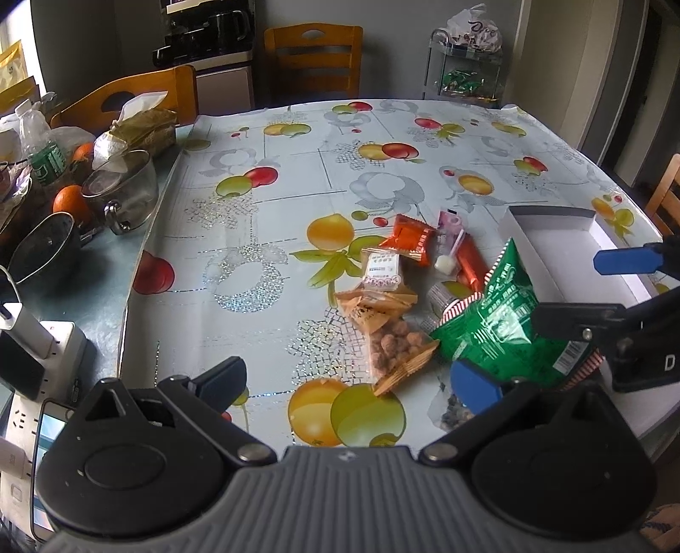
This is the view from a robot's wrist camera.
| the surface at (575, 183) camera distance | 0.48 m |
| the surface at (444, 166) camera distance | 0.47 m |
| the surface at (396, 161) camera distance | 0.47 m |
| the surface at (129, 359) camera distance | 0.22 m |
